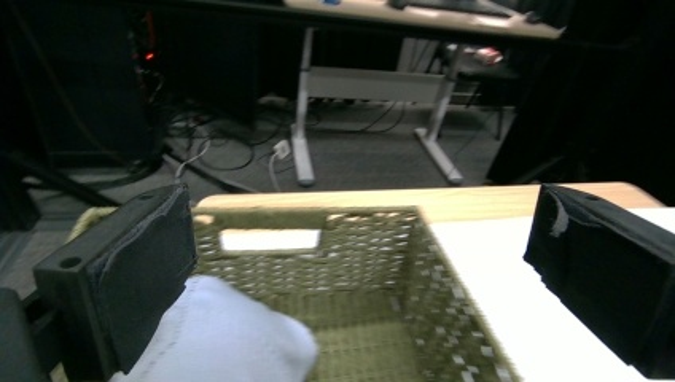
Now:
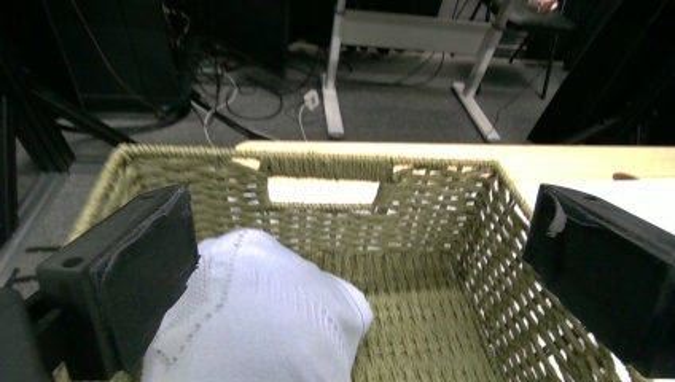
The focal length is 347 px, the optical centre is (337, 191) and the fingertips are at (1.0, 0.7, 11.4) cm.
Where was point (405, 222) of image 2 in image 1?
[347, 263]
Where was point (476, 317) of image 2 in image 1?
[414, 346]
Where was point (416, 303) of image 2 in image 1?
[361, 336]
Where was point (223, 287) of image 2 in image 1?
[176, 327]
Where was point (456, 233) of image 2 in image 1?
[394, 270]
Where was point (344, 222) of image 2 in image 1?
[293, 265]
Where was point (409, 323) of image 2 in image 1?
[355, 355]
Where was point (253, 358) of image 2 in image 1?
out of view
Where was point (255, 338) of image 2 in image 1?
[202, 368]
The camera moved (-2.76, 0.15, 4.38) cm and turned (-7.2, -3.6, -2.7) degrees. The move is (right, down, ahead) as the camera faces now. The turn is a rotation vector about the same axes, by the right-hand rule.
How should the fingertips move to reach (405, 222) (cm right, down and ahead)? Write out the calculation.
Match in image 1: (347, 263)
Lens distortion: small
Without the rotation = (347, 263) rotated by (7.2, 3.6, 2.7) degrees = (366, 220)
Parallax in x = 366 - 405 = -39 px
Pixels from centre = 366 - 337 = 29 px
Depth = (focal length * move right - pixels from centre * move ahead) / parallax = (347 * (-2.76) - 29 * 4.38) / (-39) = (-957.72 - 127.02) / (-39) = -1084.74 / (-39) = 27.8 cm
Right of the camera = (x - centre x) * depth / focal length = (405 - 337) * 27.8 / 347 = 5.4 cm
Down from the camera = (y - centre y) * depth / focal length = (222 - 191) * 27.8 / 347 = 2.5 cm
From the fingertips = (right, down, depth) - fingertips = (5.4, 2.5, 27.8) - (1.0, 0.7, 11.4) = (4.4, 1.8, 16.4) cm
Would closing now pinch that exact spot? no
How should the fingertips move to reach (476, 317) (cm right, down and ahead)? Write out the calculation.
Match in image 1: (414, 346)
Lens distortion: small
Without the rotation = (414, 346) rotated by (7.2, 3.6, 2.7) degrees = (427, 302)
Parallax in x = 427 - 476 = -49 px
Pixels from centre = 427 - 337 = 90 px
Depth = (focal length * move right - pixels from centre * move ahead) / parallax = (347 * (-2.76) - 90 * 4.38) / (-49) = (-957.72 - 394.2) / (-49) = -1351.92 / (-49) = 27.6 cm
Right of the camera ~ 11.2 cm
Down from the camera ~ 10.1 cm
From the fingertips = (right, down, depth) - fingertips = (11.2, 10.1, 27.6) - (1.0, 0.7, 11.4) = (10.2, 9.4, 16.2) cm
Would closing now pinch that exact spot? no
